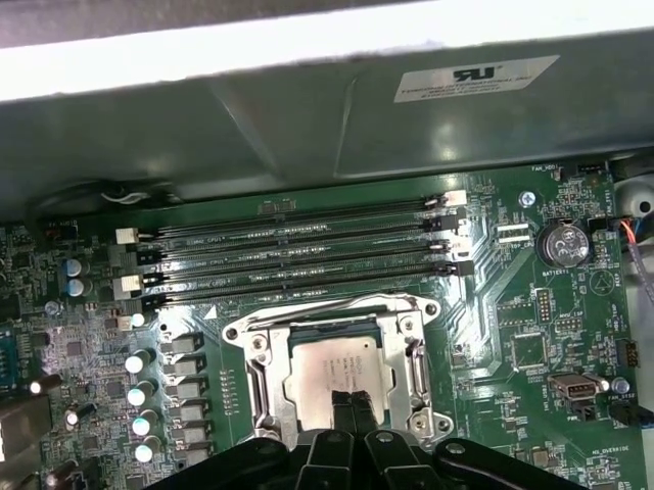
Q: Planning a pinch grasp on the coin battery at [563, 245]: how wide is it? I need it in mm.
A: roughly 24 millimetres
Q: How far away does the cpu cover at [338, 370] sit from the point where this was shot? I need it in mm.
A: roughly 183 millimetres
